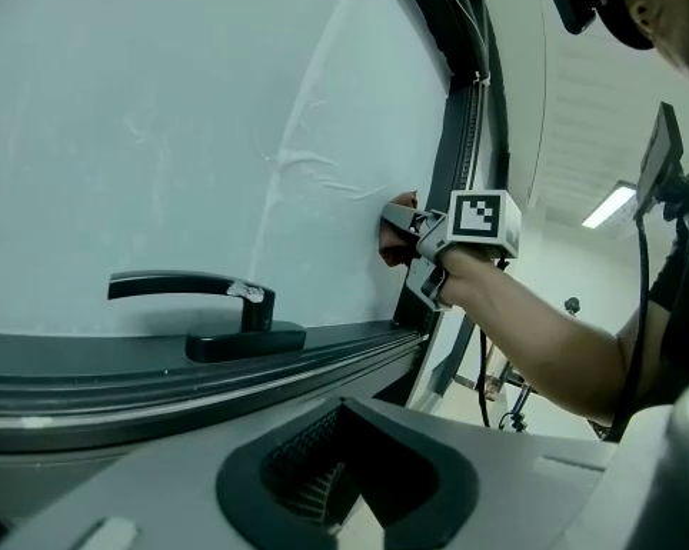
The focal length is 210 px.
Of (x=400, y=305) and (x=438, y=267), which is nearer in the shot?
(x=438, y=267)

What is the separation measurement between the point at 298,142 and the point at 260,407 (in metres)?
0.267

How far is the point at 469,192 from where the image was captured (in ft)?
0.749

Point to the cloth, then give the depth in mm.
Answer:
(393, 246), 325 mm

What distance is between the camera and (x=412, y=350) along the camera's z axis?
0.464 meters

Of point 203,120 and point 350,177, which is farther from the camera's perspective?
point 350,177

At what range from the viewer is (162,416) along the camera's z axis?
0.304ft

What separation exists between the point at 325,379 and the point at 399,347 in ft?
0.622

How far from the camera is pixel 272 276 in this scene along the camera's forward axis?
0.766 feet

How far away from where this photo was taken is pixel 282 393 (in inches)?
6.88

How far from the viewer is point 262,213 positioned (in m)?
0.207

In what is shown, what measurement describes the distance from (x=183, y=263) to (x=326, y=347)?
0.176 metres

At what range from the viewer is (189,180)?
148 mm

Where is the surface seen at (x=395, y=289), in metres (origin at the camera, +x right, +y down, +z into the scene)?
(0.118, 0.032, 0.493)

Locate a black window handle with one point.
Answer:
(193,290)

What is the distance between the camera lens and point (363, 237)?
0.351m

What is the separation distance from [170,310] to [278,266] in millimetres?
118

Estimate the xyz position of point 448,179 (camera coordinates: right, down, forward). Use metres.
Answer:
(0.252, -0.238, 0.484)

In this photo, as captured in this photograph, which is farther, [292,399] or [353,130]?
[353,130]
